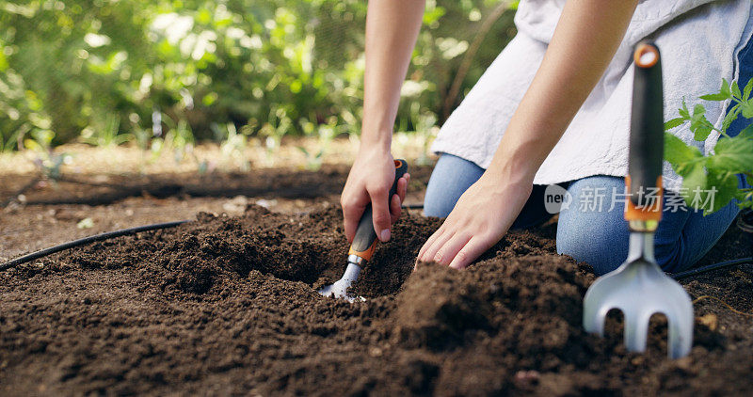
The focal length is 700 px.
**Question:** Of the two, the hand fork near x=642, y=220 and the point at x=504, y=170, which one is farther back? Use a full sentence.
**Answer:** Depth comparison of the hand fork near x=642, y=220 and the point at x=504, y=170: the farther is the point at x=504, y=170.

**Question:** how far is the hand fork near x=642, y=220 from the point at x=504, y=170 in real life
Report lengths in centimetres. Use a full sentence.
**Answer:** The distance separating the point at x=504, y=170 and the hand fork near x=642, y=220 is roughly 20.5 cm.

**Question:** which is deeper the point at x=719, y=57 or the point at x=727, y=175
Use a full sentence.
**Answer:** Looking at the point at x=719, y=57 and the point at x=727, y=175, the one further back is the point at x=719, y=57.

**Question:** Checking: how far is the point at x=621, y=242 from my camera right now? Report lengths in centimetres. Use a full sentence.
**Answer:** In this image, the depth of the point at x=621, y=242 is roughly 87.7 cm.

